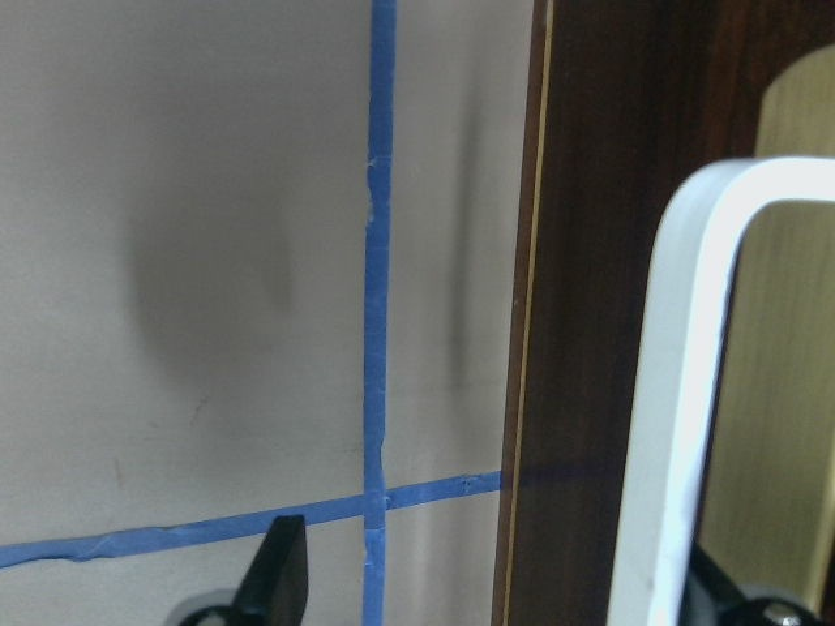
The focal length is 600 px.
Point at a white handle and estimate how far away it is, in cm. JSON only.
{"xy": [679, 393], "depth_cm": 12.9}
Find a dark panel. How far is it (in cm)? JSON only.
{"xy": [587, 260], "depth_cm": 22.6}
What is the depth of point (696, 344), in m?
0.128
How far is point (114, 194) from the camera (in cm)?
21.0
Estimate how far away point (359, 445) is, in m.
0.262
